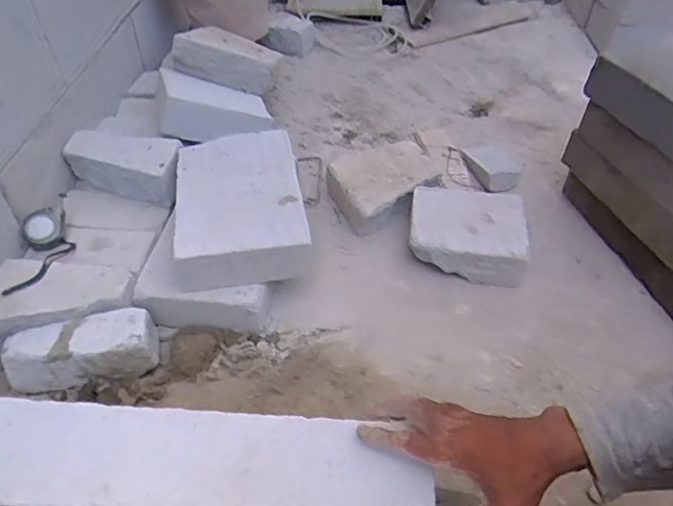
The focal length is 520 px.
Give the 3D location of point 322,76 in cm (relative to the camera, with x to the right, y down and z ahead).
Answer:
(-4.1, -50.3, 148.1)

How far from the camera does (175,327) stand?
83.2 cm

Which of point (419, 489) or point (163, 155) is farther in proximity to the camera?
point (163, 155)

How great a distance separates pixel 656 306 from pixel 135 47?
1.259 metres

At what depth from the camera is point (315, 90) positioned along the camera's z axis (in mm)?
1422

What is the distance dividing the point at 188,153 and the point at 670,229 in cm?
81.0

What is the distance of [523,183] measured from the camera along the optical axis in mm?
1103

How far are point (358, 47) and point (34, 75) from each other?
3.347ft

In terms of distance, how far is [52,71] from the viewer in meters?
0.920

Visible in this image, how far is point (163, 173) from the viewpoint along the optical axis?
917 millimetres

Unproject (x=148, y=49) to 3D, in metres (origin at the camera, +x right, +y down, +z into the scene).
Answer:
(-0.492, -0.532, 1.362)

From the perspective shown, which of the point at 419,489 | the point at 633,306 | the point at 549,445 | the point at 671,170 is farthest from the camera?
the point at 633,306

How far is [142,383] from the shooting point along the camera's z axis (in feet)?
2.482

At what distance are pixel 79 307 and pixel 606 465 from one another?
0.695 meters

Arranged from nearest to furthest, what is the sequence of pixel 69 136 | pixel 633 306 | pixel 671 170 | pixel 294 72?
pixel 671 170
pixel 633 306
pixel 69 136
pixel 294 72

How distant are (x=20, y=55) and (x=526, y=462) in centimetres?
91.9

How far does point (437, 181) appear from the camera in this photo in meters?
1.040

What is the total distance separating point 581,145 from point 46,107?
0.972 meters

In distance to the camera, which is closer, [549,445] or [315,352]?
[549,445]

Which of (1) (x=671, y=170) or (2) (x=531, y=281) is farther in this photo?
(2) (x=531, y=281)

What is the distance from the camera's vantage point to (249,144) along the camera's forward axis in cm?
94.6

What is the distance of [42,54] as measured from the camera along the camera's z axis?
89.1cm

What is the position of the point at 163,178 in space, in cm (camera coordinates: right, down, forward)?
(-30.5, -13.2, 91.7)
